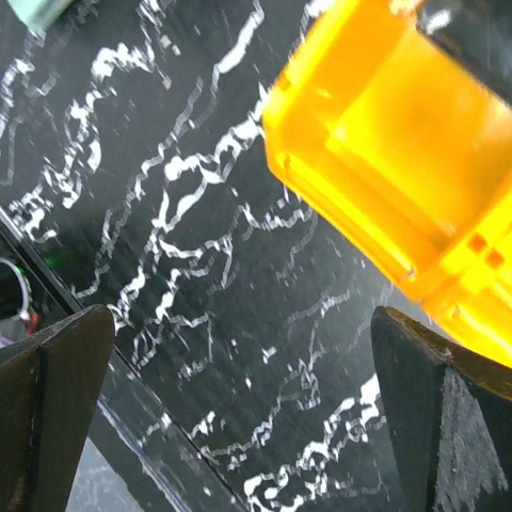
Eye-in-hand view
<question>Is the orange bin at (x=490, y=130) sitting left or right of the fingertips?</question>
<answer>Right</answer>
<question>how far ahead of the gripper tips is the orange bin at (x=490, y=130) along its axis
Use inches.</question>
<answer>5.1 inches</answer>
